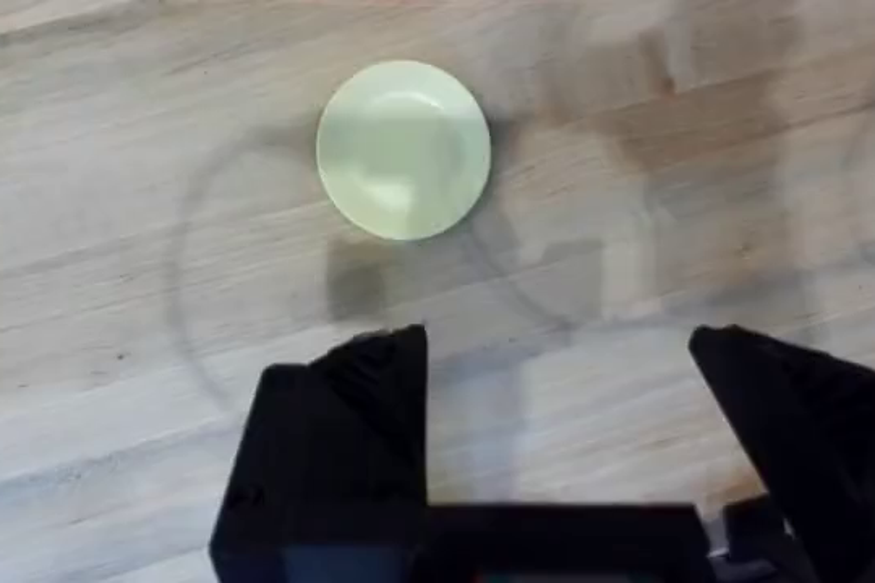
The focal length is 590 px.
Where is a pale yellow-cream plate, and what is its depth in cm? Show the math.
Pixel: (402, 149)
Opposite edges: (404, 60), (404, 240)
Size in pixels = 240 - 60 = 180 px
Actual size ≈ 11.6 cm
Depth = focal length · actual size / size in pixels = 590 · 11.6 / 180 = 38.0 cm
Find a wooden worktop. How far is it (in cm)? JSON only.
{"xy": [60, 261], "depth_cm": 38.9}
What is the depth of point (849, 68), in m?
0.41
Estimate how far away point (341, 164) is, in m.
0.39
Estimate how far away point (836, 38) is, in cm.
41.0
